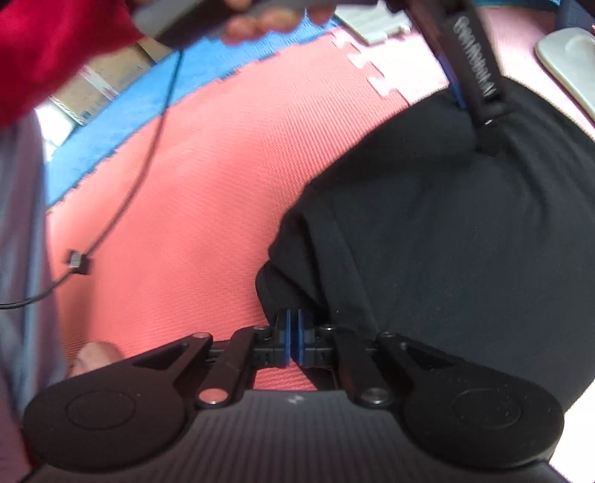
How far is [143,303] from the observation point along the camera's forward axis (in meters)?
0.258

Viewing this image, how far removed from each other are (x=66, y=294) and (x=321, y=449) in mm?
432

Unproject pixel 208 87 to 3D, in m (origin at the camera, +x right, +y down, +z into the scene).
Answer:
(-0.160, -0.294, 0.401)

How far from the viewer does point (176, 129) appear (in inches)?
14.70

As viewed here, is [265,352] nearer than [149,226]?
Yes

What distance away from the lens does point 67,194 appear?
1.320 ft

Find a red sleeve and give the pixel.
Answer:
(56, 48)

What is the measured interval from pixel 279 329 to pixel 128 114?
1.959 ft

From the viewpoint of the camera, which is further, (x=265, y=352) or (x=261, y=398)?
(x=265, y=352)

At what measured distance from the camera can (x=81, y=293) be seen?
0.946 feet

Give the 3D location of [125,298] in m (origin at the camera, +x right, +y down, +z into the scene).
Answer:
(-0.196, 0.048, 0.266)

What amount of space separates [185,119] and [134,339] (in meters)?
0.334

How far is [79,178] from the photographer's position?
411 mm

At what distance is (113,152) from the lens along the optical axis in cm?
40.4

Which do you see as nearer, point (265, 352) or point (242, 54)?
point (265, 352)

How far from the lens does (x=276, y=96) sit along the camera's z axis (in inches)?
13.35

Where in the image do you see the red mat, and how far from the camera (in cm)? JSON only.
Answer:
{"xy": [186, 204], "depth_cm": 30.3}

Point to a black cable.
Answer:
[154, 146]

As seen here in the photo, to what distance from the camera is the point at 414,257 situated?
0.509 ft

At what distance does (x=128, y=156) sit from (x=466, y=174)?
47.2cm
